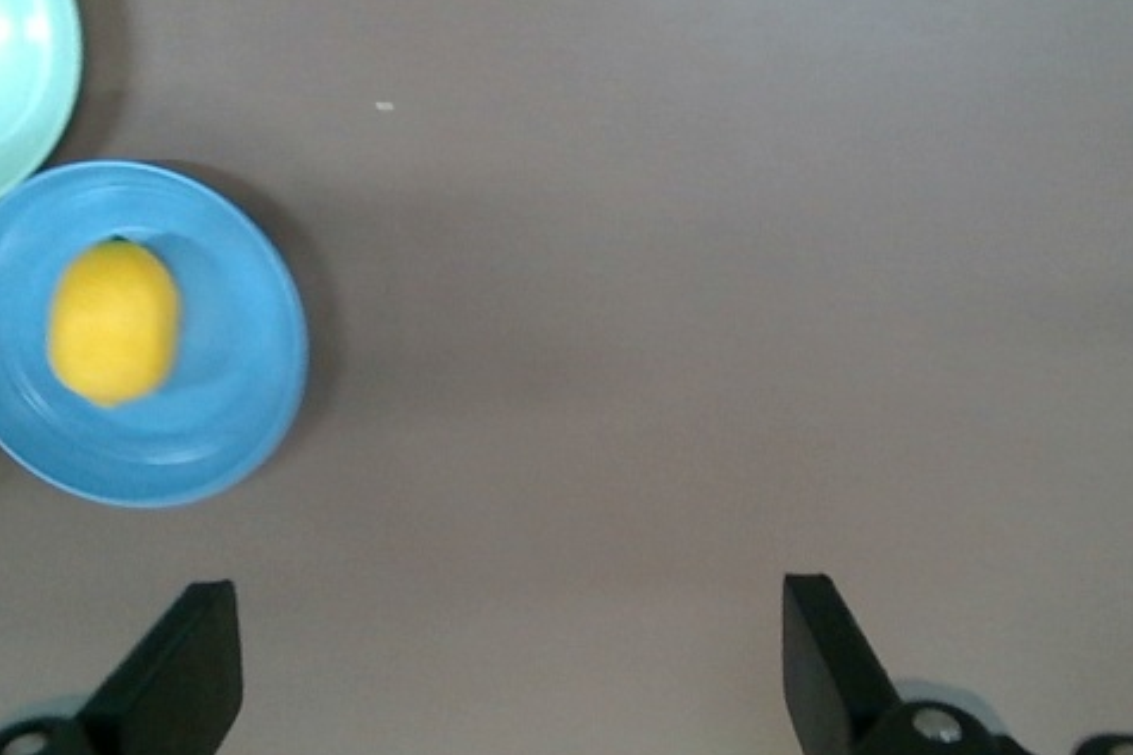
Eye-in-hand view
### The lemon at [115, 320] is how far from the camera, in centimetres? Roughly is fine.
46

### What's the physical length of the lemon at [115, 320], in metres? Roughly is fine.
0.09

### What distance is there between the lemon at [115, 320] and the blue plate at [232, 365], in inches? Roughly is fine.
3

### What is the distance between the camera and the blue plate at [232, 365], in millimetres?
521

